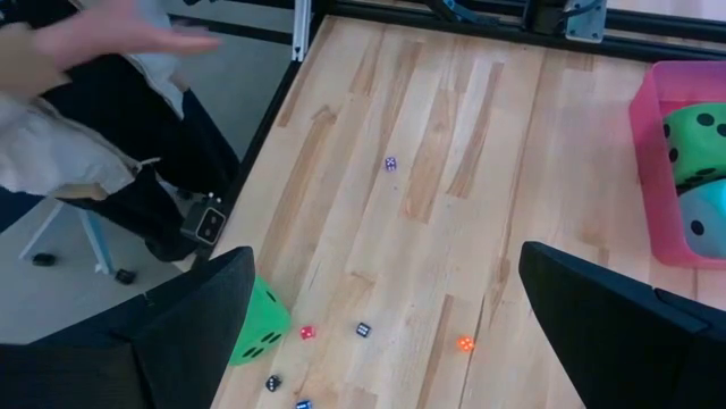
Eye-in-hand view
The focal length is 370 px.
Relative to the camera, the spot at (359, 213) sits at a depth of 0.509 m.
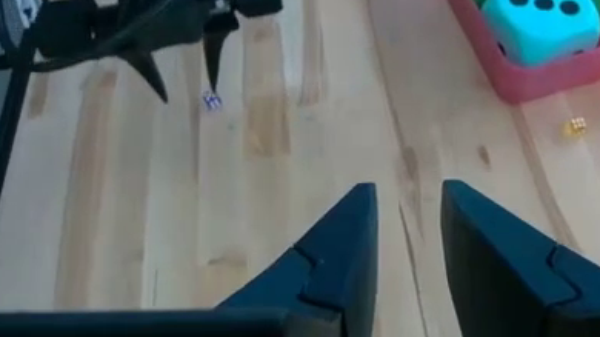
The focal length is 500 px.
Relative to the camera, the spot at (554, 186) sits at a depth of 0.409 m.
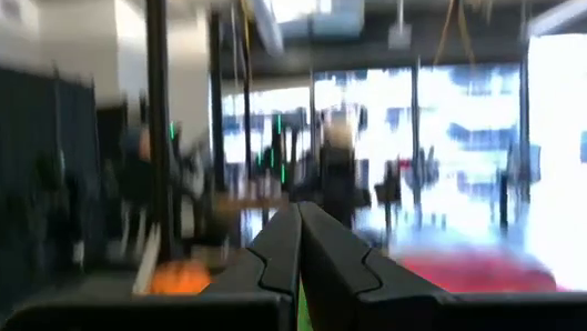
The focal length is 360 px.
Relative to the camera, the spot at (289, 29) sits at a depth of 4.628 m.
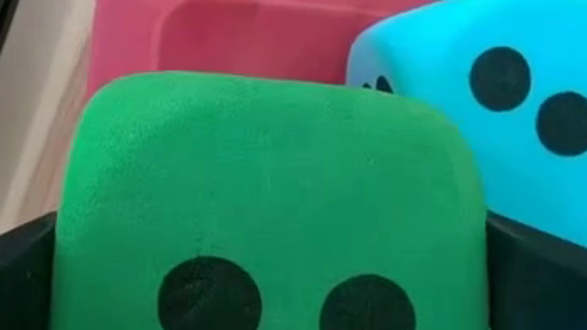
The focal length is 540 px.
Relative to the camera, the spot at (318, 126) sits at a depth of 0.094 m.
